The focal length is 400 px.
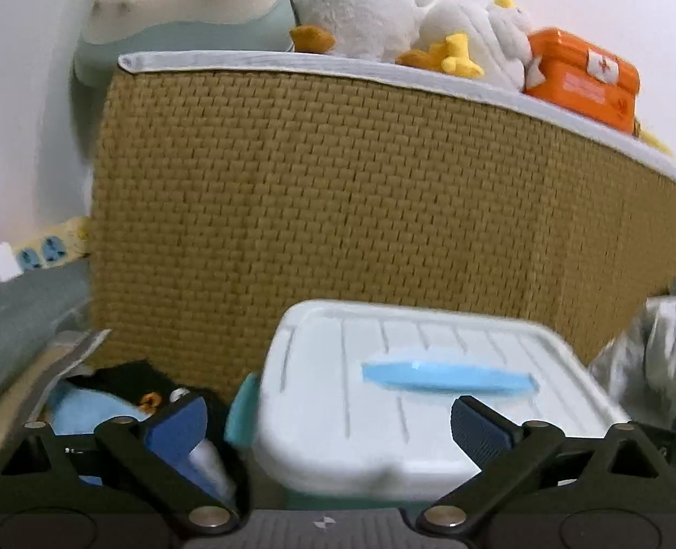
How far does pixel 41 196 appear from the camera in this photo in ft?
1.42

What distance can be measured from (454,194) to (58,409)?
17.74 inches

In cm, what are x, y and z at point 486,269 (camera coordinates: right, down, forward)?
(17.4, -0.7, 45.4)

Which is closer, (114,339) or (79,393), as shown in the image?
(79,393)

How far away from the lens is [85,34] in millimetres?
403

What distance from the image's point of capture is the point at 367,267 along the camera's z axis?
17.49 inches

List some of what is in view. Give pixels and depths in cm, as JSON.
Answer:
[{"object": "white ribbed lid", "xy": [420, 400], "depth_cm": 24.3}, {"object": "sky-blue handle", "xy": [447, 375], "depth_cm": 26.9}, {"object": "wicker headboard", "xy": [388, 199], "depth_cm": 43.5}]

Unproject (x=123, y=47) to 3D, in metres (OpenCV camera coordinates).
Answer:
(-0.274, -0.300, 0.411)

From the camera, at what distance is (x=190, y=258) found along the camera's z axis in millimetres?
425

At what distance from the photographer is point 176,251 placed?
423 millimetres

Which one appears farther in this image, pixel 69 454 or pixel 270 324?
pixel 270 324

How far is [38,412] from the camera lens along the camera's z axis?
0.22m

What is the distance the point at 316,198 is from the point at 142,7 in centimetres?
35.2

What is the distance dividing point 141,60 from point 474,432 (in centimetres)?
48.1

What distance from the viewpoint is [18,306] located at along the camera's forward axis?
0.30m

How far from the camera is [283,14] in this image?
0.45 meters

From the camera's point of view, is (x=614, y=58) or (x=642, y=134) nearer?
(x=614, y=58)

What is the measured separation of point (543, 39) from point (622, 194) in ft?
0.81
